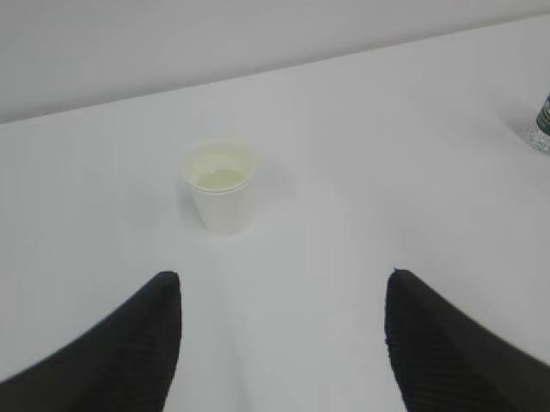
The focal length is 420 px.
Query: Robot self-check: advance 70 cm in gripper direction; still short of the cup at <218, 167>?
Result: No.
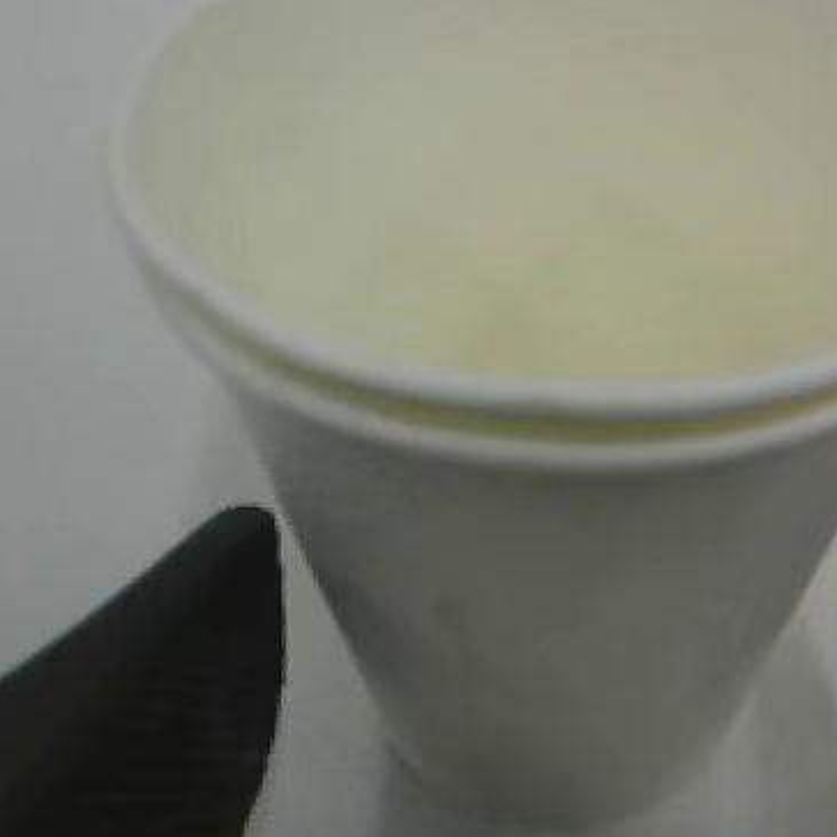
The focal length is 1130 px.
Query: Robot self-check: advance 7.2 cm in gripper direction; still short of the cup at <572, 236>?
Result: No.
